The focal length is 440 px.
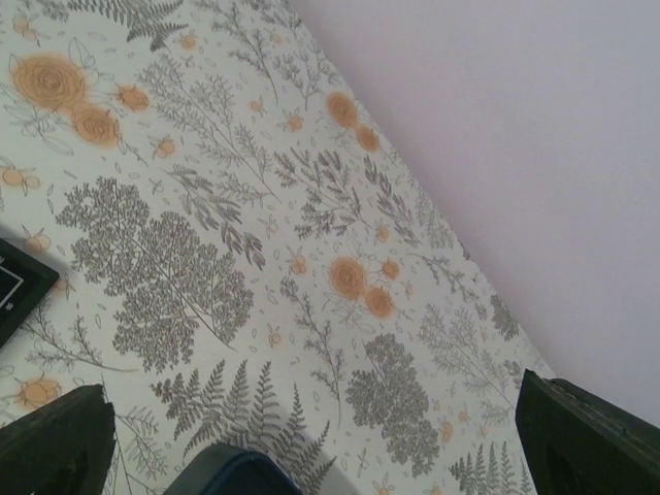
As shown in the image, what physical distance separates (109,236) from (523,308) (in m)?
0.45

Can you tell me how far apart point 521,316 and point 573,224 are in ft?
0.50

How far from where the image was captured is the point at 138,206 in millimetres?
317

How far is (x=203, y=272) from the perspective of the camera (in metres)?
0.33

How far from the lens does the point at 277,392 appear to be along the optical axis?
34.0cm

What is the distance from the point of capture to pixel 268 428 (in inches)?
12.93

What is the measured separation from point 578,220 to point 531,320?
6.09 inches

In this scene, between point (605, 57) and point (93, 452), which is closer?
point (93, 452)

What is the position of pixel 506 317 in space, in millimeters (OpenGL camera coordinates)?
(208, -82, -528)

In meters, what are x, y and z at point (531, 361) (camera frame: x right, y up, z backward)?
(0.240, -0.136, -0.533)

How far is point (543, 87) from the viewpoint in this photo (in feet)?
1.23

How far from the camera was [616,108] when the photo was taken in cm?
35.1

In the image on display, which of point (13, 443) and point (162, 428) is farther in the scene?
point (162, 428)

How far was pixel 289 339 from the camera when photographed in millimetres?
358

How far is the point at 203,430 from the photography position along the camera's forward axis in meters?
0.30

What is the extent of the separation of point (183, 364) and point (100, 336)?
0.06 m

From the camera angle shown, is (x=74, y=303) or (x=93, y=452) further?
(x=74, y=303)

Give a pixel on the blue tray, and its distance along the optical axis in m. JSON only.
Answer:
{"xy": [228, 475], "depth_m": 0.250}
